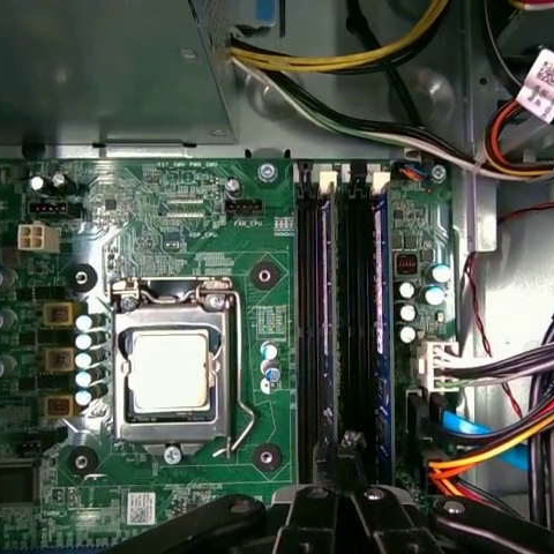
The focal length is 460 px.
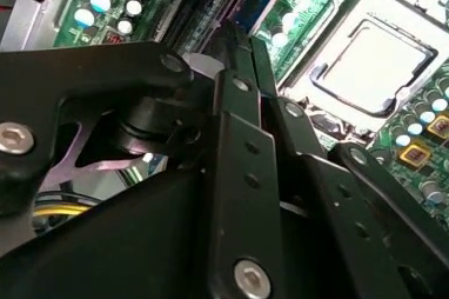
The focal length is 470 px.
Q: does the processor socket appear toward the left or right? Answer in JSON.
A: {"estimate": "right"}
